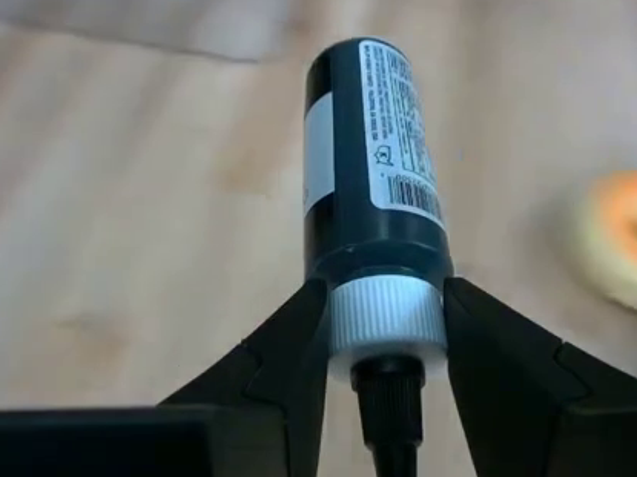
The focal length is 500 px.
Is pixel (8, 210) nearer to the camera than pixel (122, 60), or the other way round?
pixel (8, 210)
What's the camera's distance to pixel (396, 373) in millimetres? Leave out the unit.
99
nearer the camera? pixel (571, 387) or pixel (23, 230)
pixel (571, 387)
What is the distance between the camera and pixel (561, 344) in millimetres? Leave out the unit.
74
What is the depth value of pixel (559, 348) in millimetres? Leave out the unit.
72
